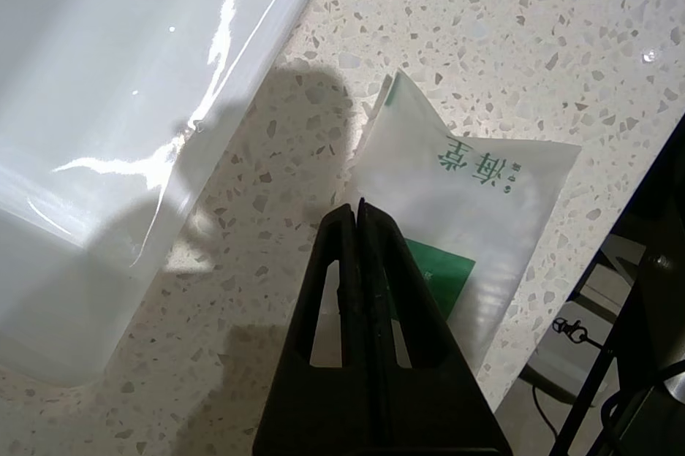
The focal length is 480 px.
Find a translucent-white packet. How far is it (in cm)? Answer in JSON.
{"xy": [467, 190], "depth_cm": 13.5}
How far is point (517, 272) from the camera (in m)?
0.15
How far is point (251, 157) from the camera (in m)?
0.14
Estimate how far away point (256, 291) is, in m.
0.15
